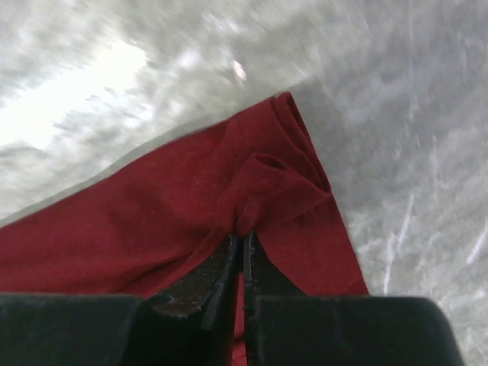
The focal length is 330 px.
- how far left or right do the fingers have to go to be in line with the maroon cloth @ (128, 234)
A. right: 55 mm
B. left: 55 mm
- B
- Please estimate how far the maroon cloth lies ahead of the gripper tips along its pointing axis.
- 6 mm.
